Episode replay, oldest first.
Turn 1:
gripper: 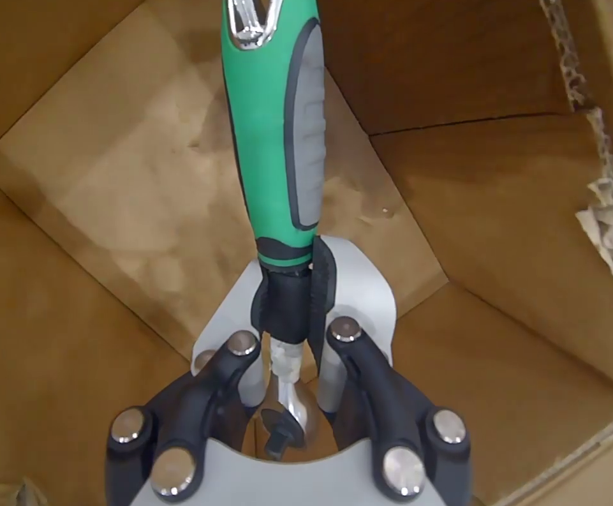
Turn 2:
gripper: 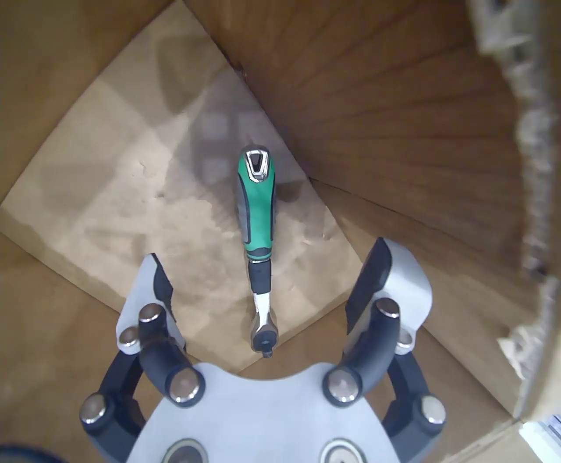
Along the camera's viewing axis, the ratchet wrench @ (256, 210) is 0.155 meters out.
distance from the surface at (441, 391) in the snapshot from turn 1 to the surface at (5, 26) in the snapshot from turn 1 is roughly 0.296 meters
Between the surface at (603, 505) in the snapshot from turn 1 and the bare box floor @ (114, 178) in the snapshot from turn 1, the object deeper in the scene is the bare box floor @ (114, 178) in the snapshot from turn 1.
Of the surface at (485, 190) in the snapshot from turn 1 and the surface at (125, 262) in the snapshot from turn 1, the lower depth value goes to the surface at (485, 190) in the snapshot from turn 1.
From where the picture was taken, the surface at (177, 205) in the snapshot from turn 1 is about 0.213 meters away.
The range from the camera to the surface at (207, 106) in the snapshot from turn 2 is 0.147 meters.
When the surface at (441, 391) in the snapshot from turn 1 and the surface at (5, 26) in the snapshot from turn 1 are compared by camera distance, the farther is the surface at (441, 391) in the snapshot from turn 1.
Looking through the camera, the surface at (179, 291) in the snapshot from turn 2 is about 0.202 meters away.
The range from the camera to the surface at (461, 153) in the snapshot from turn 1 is 0.135 meters.
